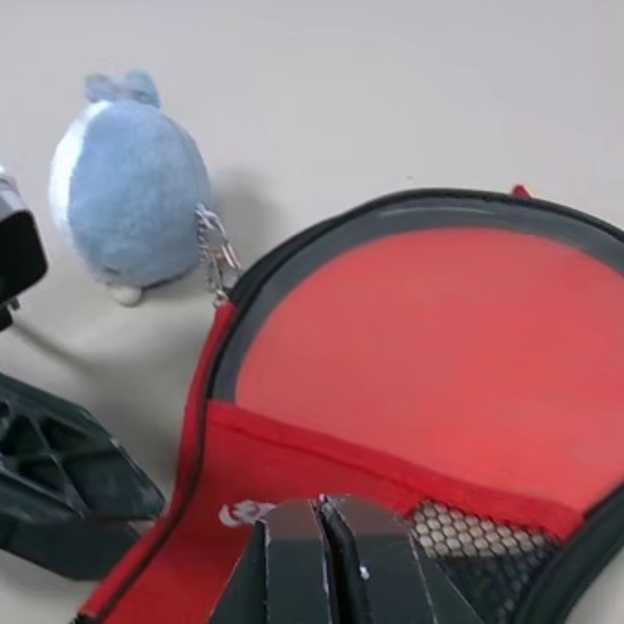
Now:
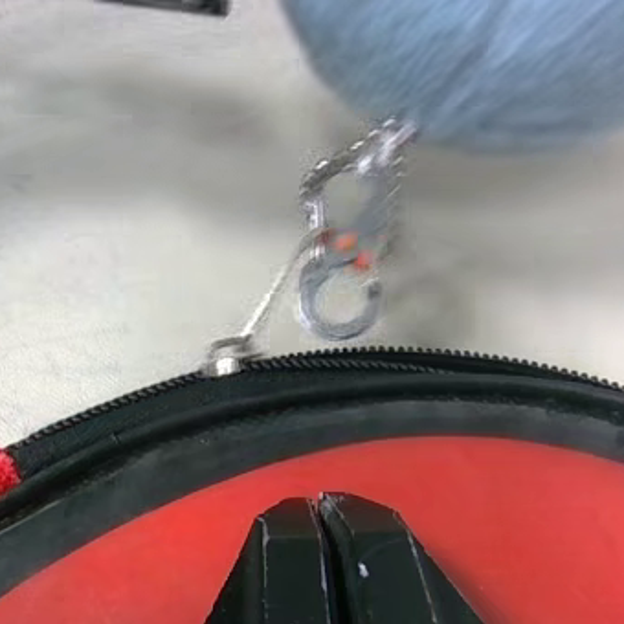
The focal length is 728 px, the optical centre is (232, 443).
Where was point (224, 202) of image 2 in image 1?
[46, 312]
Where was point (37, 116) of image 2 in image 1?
out of view
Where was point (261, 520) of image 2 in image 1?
on the gripper
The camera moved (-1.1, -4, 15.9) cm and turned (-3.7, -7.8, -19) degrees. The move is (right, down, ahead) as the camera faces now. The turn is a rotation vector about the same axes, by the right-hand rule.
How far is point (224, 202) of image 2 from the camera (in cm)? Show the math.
In image 1: (46, 312)
Lens distortion: small
Without the rotation = (46, 312) rotated by (3.7, 7.8, 19) degrees = (205, 230)
Disparity in y = 230 - 202 = 28 px
Pixels from centre = 230 - 443 = -213 px
Depth = (focal length × move down - pixels from centre × move ahead) / disparity = (728 × (-4) - (-213) × 15.9) / 28 = (-2912 - (-3386.7)) / 28 = 474.7 / 28 = 17.0 cm
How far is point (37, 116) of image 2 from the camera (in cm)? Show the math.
In image 1: out of view, so can't triangulate
Depth by eye ≈ 19.4 cm
